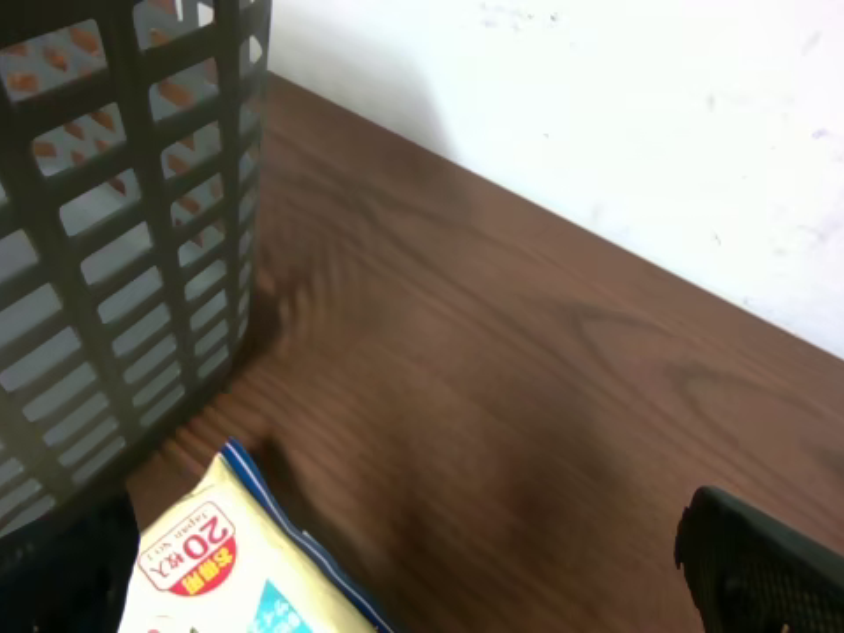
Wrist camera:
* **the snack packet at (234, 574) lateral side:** left
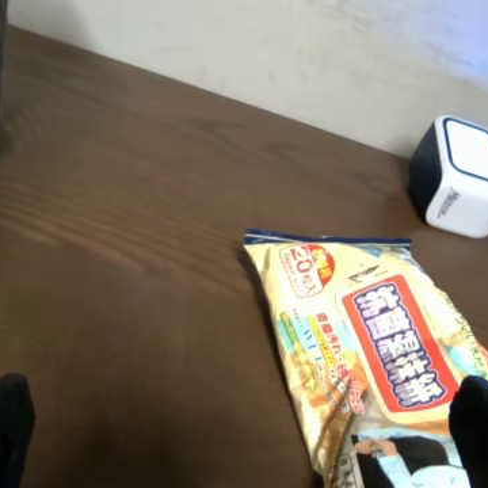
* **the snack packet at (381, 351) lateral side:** right
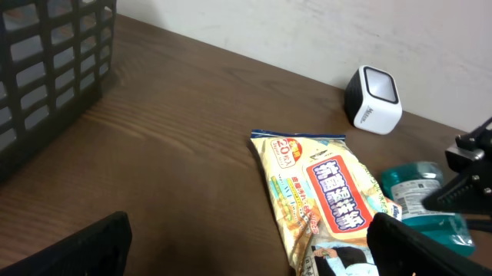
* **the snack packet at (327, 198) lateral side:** right
